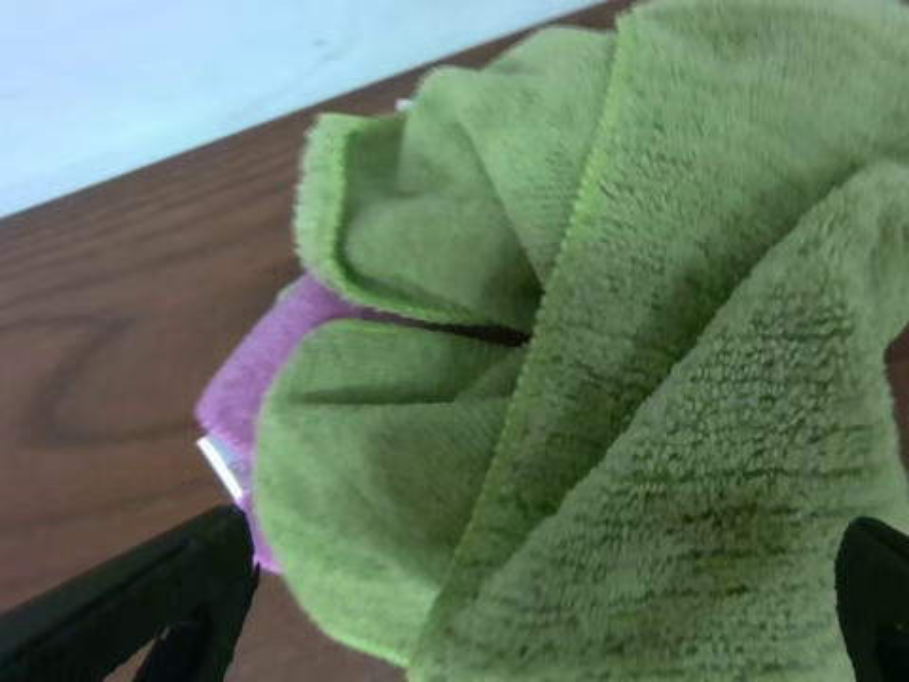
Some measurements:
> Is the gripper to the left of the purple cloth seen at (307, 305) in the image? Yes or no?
no
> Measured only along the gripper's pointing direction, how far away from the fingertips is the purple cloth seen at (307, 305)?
It's 65 millimetres.
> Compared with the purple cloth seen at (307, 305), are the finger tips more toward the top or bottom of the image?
The finger tips are nearer the bottom of the image than the purple cloth seen at (307, 305).
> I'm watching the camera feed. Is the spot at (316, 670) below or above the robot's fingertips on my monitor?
In the photo, the spot at (316, 670) is below the robot's fingertips.
